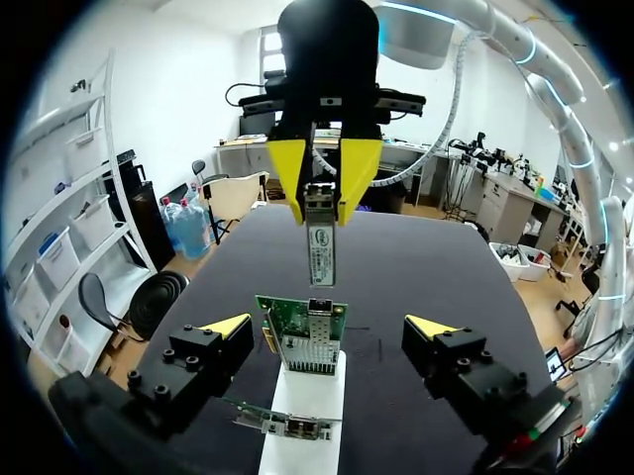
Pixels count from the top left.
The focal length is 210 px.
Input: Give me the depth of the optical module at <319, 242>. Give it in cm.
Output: 13.5 centimeters
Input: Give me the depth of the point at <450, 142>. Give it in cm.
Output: 180.1 centimeters
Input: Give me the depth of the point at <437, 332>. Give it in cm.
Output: 7.5 centimeters
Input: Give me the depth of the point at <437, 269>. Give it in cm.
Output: 38.3 centimeters
